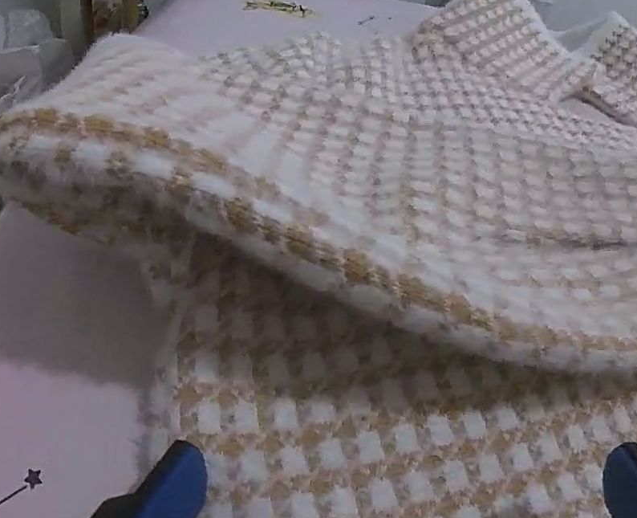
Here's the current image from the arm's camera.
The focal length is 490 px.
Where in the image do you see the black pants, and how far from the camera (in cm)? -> I can't spot any black pants.
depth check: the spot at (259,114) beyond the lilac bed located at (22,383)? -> Yes
